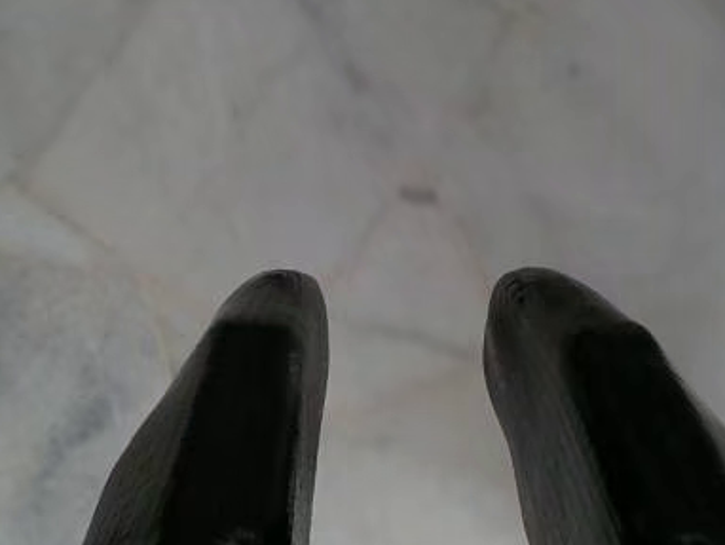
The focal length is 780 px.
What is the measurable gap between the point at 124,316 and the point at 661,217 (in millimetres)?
505

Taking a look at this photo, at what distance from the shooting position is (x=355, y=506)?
26.84 inches

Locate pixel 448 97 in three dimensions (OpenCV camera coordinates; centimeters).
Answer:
(8.2, -16.7, 72.9)

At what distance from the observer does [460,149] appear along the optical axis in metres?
0.71

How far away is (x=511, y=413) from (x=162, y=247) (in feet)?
2.27

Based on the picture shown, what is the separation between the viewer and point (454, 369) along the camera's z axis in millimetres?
684

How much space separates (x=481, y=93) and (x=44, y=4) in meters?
0.48

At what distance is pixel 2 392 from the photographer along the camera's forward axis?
0.74 m

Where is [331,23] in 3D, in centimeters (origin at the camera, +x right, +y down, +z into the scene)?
(-3.2, -25.3, 77.4)

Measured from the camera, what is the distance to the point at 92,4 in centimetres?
81.0

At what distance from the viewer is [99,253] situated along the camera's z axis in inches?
29.96

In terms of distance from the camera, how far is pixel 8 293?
767 millimetres

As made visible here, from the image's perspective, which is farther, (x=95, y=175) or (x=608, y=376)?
(x=95, y=175)

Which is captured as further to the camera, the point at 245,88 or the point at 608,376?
the point at 245,88

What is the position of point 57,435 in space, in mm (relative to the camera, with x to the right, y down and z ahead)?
(-289, 154, 730)

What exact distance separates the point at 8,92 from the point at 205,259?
0.30 metres

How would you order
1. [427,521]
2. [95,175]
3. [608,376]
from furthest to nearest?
[95,175] > [427,521] > [608,376]

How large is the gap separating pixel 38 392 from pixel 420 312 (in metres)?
0.37

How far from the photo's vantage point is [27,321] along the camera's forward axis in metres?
0.76

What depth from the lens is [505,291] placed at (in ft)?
0.32

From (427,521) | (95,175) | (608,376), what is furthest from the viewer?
(95,175)

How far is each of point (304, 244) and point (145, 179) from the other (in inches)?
7.25

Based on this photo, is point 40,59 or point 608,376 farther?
point 40,59
